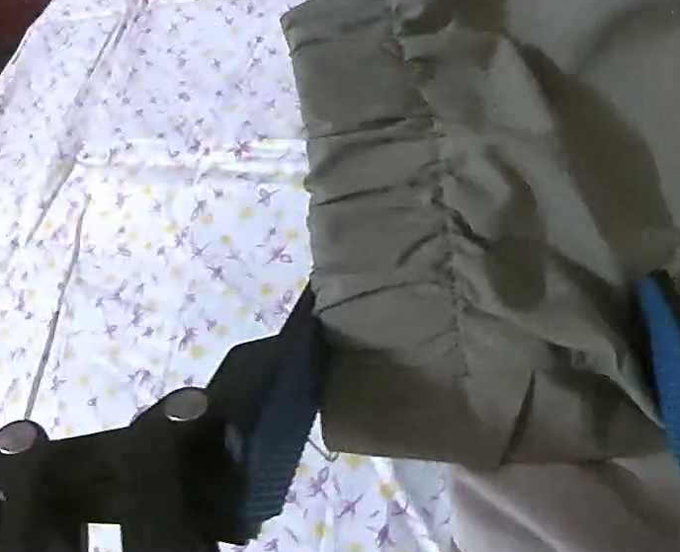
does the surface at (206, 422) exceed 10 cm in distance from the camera no
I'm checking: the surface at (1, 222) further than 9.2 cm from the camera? yes
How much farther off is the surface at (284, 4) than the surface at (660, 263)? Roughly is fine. 12 cm
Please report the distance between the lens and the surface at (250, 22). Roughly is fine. 22 cm
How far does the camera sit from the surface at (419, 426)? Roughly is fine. 10 cm
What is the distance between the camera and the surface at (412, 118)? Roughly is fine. 11 cm
